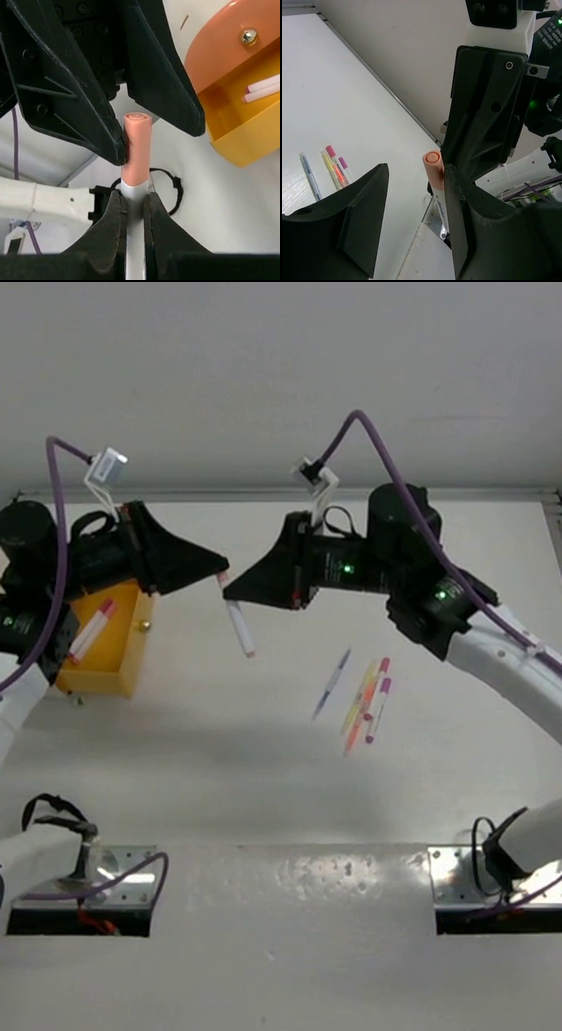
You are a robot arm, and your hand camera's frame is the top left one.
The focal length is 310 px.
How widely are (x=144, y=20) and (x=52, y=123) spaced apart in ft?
0.23

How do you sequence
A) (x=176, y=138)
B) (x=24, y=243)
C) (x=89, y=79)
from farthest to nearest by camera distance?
(x=24, y=243), (x=176, y=138), (x=89, y=79)

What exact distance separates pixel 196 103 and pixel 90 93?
0.05 meters

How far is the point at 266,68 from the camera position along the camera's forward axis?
18.94 inches

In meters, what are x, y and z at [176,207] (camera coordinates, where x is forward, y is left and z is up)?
(0.602, -0.070, -0.132)

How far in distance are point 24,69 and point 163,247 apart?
12.6cm

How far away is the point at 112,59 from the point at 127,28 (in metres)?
0.03

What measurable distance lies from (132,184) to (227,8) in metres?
0.31

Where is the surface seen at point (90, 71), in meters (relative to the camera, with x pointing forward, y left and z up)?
(0.136, 0.021, 0.030)

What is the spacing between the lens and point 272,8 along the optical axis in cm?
37.2

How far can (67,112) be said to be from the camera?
0.522 ft

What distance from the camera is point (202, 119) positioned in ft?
0.48

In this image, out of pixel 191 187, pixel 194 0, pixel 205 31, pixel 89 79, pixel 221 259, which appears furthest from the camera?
pixel 191 187

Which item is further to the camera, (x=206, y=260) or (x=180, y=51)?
(x=180, y=51)

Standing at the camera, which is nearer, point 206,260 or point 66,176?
point 206,260

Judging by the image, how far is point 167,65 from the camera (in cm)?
15.1

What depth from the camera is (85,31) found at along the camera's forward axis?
0.596 ft

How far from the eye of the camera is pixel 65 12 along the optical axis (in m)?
0.17

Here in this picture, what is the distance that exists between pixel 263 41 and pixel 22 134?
0.67 meters

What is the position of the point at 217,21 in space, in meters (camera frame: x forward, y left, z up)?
(0.377, -0.094, 0.142)

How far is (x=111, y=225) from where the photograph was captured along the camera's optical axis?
100 millimetres

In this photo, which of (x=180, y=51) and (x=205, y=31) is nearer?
(x=205, y=31)

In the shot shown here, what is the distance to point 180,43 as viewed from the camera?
43.8 centimetres
